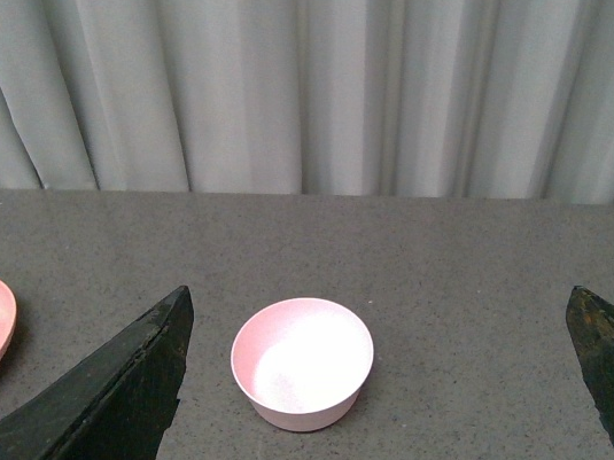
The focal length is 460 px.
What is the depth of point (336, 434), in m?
0.379
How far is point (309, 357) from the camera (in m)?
0.435
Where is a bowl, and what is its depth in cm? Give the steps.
Position in the image: (303, 352)
Opposite edges: (268, 422), (329, 300)
Size in pixels = sqrt((329 - 268)**2 + (422 - 300)**2) = 136 px
Actual size ~ 12.1 cm
Distance = focal length * actual size / size in pixels = 460 * 12.1 / 136 = 40.9 cm
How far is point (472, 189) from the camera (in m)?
0.767
